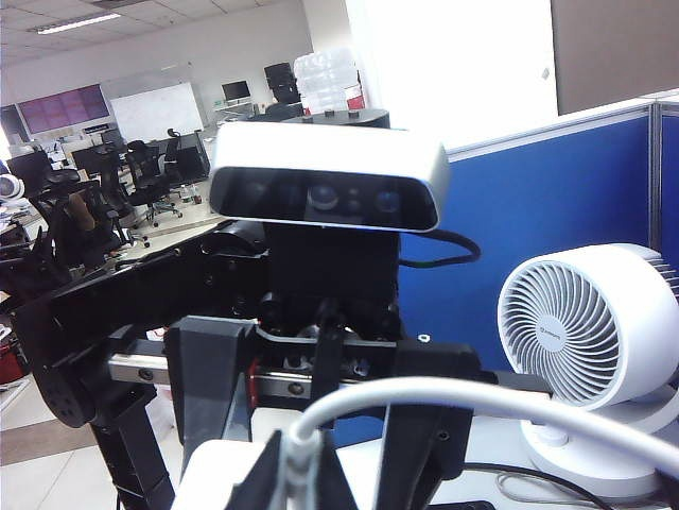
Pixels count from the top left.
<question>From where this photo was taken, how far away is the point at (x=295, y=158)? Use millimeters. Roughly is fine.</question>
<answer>143</answer>
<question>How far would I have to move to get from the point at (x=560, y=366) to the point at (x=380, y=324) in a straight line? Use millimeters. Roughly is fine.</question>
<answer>492</answer>
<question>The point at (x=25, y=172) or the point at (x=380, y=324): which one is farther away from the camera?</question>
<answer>point at (x=25, y=172)</answer>
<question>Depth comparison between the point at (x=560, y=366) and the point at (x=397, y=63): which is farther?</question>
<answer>point at (x=397, y=63)</answer>
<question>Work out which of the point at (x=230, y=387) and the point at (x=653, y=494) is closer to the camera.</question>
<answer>point at (x=230, y=387)</answer>
